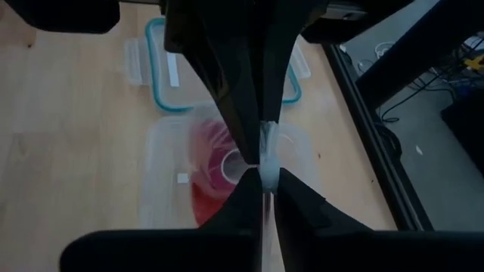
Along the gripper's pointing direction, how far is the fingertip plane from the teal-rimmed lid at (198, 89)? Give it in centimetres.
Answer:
About 26.8 cm.
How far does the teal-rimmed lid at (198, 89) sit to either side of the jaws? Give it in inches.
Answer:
3.1 in left.
